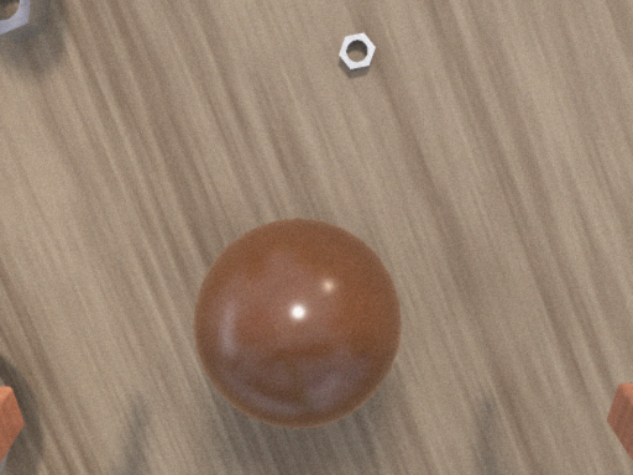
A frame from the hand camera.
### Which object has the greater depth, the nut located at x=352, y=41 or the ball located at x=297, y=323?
nut

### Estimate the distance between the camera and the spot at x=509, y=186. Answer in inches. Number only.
6.6

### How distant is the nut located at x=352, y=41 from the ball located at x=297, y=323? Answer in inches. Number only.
3.5

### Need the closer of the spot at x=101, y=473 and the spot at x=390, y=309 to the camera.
spot at x=390, y=309

